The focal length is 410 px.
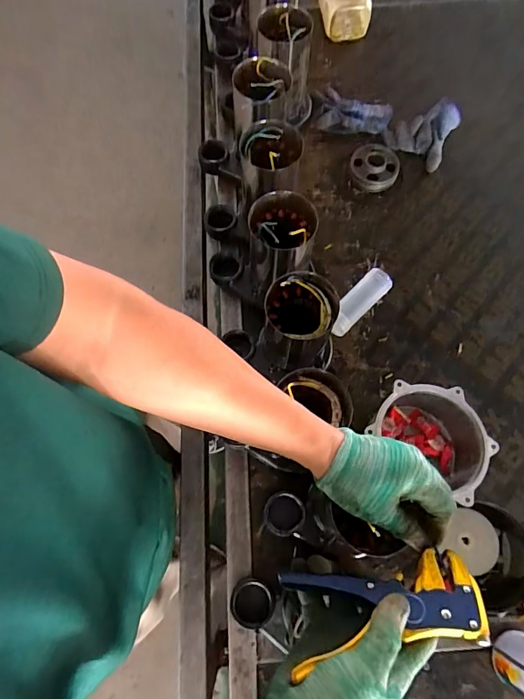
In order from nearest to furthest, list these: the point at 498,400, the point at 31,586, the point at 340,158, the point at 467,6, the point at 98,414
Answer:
the point at 31,586 → the point at 98,414 → the point at 498,400 → the point at 340,158 → the point at 467,6

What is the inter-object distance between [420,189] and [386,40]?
1.371ft

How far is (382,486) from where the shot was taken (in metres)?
0.37

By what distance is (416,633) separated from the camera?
334 mm

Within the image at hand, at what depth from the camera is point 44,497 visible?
0.29 meters

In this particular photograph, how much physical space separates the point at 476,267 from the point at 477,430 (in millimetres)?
314

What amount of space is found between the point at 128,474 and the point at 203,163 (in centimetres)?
56.0

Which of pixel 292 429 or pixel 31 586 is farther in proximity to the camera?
pixel 292 429

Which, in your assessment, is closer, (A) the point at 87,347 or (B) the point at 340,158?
(A) the point at 87,347

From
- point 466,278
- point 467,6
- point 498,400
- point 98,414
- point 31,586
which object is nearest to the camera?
point 31,586

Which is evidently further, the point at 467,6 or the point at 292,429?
the point at 467,6

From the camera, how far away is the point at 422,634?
1.100 feet

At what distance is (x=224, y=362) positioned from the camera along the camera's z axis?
362mm

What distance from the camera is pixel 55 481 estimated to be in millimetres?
302

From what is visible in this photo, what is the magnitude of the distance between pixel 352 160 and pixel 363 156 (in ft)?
0.07

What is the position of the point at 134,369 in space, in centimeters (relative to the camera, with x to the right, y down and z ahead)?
(-10.5, 1.7, 34.1)

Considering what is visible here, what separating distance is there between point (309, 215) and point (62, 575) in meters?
0.49

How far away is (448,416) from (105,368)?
489 mm

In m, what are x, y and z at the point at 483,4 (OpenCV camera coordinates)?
(0.500, -0.780, 0.936)

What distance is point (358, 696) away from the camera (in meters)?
0.29

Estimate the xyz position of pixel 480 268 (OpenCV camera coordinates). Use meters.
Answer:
(0.380, -0.140, 0.719)

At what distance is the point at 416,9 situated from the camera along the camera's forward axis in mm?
936

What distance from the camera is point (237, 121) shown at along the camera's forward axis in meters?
0.70
